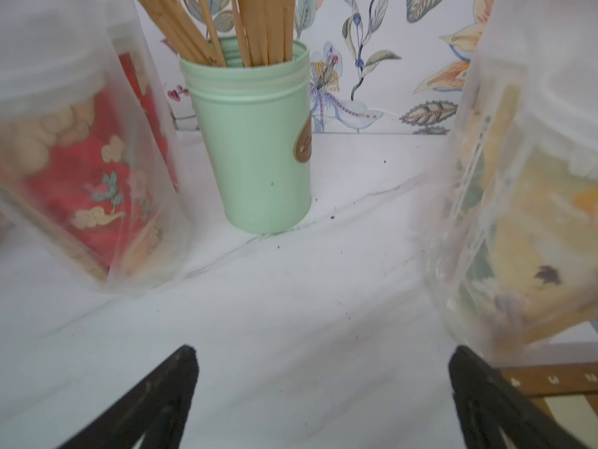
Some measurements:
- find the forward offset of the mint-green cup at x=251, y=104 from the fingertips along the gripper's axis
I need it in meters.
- That'd be 0.135 m.
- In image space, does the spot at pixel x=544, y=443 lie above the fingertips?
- No.
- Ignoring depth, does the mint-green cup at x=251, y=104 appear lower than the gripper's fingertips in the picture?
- No.
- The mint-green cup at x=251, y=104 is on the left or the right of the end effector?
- Easy: left.
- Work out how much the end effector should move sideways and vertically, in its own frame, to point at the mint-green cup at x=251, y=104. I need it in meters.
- It's 0.052 m to the left and 0.071 m up in the gripper's frame.
